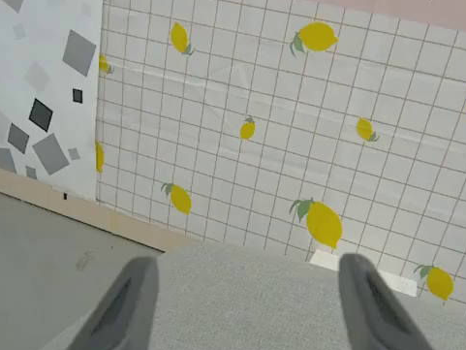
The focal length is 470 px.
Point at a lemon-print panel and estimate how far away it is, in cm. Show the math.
Position in the image: (434, 148)
Edge pixels: (400, 277), (461, 31)
Size in pixels = sqrt((461 - 400)^2 + (277 - 31)^2) = 253 px
True size: about 47.2 cm
Distance = focal length * true size / size in pixels = 470 * 47.2 / 253 = 87.7 cm
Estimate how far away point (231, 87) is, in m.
0.973
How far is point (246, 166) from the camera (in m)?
1.027
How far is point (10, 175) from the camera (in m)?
1.306
